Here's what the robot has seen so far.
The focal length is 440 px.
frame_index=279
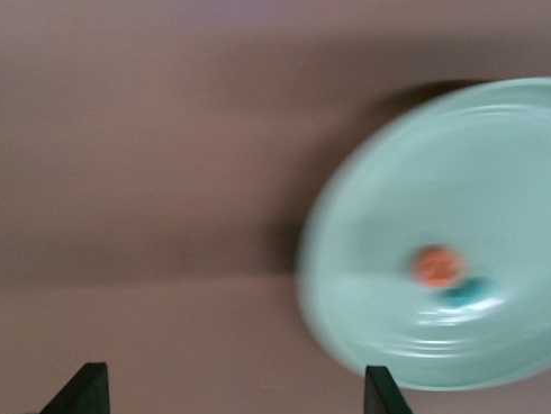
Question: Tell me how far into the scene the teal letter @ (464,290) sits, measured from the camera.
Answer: I'd estimate 27.1 cm.

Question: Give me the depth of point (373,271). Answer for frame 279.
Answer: I'd estimate 26.1 cm.

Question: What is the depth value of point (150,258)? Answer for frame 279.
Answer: Maybe 25.8 cm.

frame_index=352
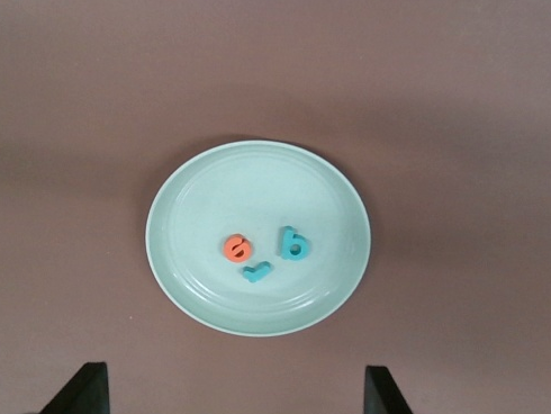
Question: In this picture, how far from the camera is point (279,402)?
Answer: I'd estimate 49.9 cm.

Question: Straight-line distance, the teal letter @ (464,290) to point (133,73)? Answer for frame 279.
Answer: Close to 22.9 cm.

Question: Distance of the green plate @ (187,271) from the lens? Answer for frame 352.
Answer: Estimated at 41.6 cm.

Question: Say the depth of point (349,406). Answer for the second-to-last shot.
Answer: I'd estimate 32.4 cm.

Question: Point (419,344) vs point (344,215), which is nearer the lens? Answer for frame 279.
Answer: point (344,215)

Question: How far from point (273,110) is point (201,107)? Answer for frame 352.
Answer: 5.9 cm

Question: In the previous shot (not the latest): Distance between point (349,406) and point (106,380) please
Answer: 22.9 cm or so.

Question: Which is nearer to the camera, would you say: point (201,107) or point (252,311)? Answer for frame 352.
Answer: It looks like point (201,107) is nearer.

